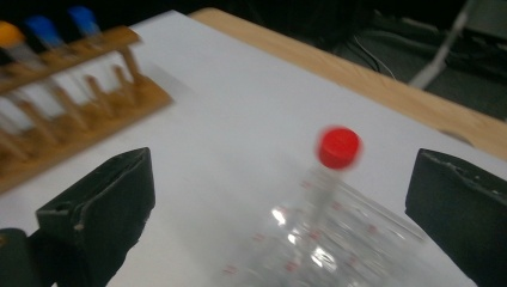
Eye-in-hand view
Starting at the blue cap at (40, 24) in the picture, which horizontal direction leads toward the red cap at (340, 140), left or right?
right
If the camera swivels sideways, in which direction, right or left, is the wooden rack at (34, 150) lost before it is ever centred?
right
Should a gripper that must stay clear of the red cap at (340, 140) avoid moving right from the blue cap at (40, 24), as seen by the camera?
yes
Trimming one side off the image so that the wooden rack at (34, 150) stays in, which side goes, the left or right?
right
